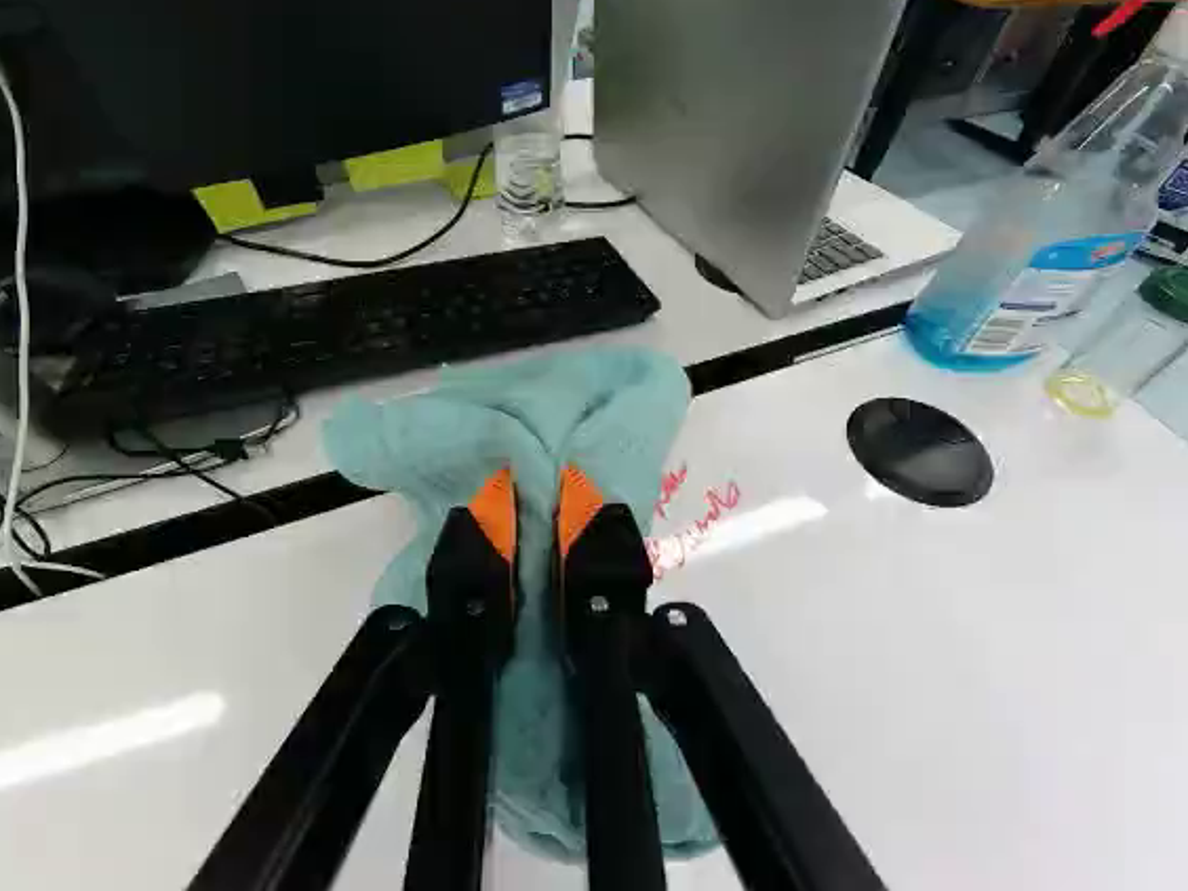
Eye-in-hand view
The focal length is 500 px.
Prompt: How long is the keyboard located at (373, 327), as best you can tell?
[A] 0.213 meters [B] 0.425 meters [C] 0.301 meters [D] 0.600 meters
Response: [B]

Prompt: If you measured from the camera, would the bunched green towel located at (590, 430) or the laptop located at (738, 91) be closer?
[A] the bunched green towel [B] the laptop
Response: [A]

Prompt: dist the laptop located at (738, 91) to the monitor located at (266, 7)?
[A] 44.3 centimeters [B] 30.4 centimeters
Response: [B]

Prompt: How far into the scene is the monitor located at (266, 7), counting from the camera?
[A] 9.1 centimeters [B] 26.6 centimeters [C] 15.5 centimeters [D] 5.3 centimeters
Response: [B]

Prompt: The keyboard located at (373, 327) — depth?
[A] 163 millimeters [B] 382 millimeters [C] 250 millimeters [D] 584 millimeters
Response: [B]

